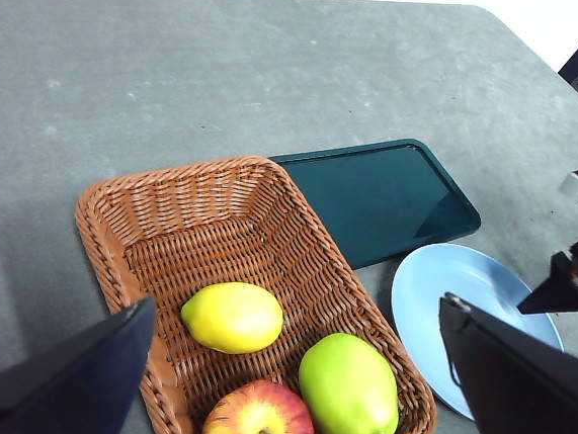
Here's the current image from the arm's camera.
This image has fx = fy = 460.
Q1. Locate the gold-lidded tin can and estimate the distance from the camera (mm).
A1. I don't see the gold-lidded tin can anywhere in the frame.

Q2. Estimate the real-world distance between the point at (x=449, y=25) and the point at (x=150, y=307). (in mm) No need to be exact.
A2. Approximately 1021 millimetres.

Q3. Can you see the green apple? Answer yes or no.
A3. Yes.

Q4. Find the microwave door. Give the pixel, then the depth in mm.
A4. No microwave door in view, so I can't say.

Q5. How far does the camera sit from the red apple in mm? No need to be exact.
A5. Approximately 296 millimetres.

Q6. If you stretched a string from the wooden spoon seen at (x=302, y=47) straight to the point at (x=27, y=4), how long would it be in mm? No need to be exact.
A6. I'd need a view that shows the wooden spoon, and this one doesn't.

Q7. Say which is more distant from the camera: the point at (x=386, y=400) or the basket seen at (x=171, y=210).
A7. The basket seen at (x=171, y=210).

Q8. Find a lemon. Give the pixel, then the depth in mm.
A8. (x=232, y=317), 349 millimetres

